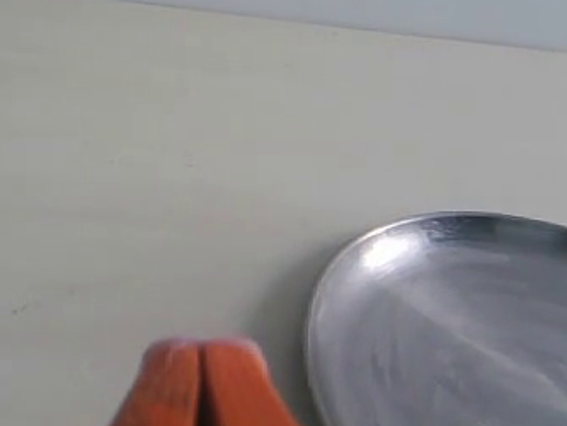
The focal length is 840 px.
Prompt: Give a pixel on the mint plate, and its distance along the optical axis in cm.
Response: I can't answer that: there isn't a mint plate in the photo.

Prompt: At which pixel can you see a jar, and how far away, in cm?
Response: This image doesn't seem to have a jar in it.

